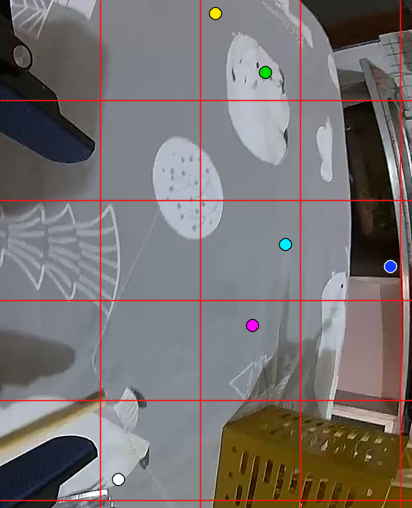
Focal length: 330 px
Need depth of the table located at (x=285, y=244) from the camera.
The table located at (x=285, y=244) sits about 27.3 cm away.

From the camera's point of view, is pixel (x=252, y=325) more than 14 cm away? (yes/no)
yes

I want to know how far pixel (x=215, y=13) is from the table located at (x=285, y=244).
roughly 20.1 cm

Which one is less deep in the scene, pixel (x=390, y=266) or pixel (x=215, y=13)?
Pixel (x=215, y=13), I think.

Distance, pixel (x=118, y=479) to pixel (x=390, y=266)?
About 97.1 cm, straight-line.

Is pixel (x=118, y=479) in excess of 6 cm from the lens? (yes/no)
yes

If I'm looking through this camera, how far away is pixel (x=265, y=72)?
26.3 cm.

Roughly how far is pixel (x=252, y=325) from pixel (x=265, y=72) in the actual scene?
About 21.5 cm apart.

